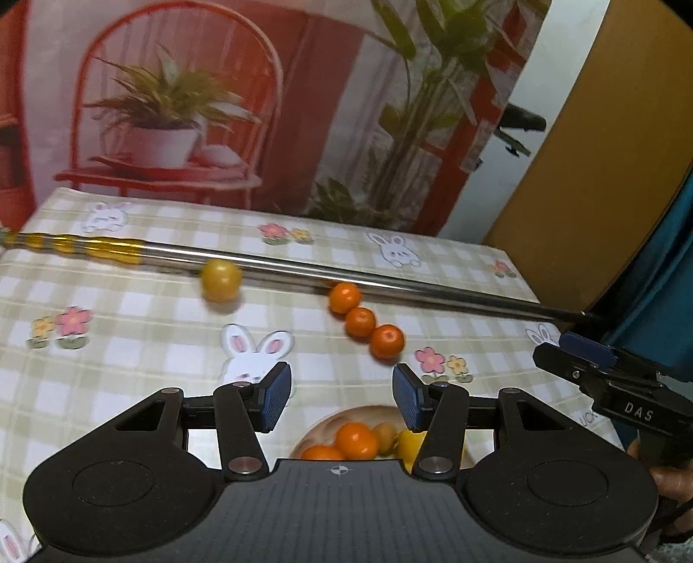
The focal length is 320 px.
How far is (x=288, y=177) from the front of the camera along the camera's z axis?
0.66m

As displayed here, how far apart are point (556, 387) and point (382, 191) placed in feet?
1.84

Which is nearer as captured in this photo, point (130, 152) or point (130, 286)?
point (130, 286)

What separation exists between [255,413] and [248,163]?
615 millimetres

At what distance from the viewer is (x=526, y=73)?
0.86 meters

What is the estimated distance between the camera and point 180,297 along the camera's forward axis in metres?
0.32

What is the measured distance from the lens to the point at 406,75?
529 mm

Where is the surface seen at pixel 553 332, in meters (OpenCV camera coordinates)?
(0.405, 0.078, 0.510)

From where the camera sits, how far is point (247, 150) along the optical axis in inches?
22.90

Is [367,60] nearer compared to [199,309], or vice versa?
[199,309]

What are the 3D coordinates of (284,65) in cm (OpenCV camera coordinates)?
(-10.0, -40.5, 46.8)

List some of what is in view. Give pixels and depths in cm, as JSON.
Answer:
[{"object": "brownish small fruit", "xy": [384, 432], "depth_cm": 26.1}, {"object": "single yellow round fruit", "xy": [221, 279], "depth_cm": 31.3}, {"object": "telescopic metal pole", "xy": [412, 290], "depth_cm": 42.2}, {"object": "worktop", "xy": [143, 332], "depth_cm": 27.6}, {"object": "plate", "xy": [321, 432], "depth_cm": 24.9}]

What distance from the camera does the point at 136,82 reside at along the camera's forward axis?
1.308 ft

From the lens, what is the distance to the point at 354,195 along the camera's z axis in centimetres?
72.7

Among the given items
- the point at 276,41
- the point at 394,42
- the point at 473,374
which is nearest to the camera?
the point at 473,374

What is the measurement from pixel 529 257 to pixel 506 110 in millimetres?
497

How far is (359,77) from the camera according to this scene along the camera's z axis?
1.700 feet

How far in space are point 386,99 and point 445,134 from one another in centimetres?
17.5
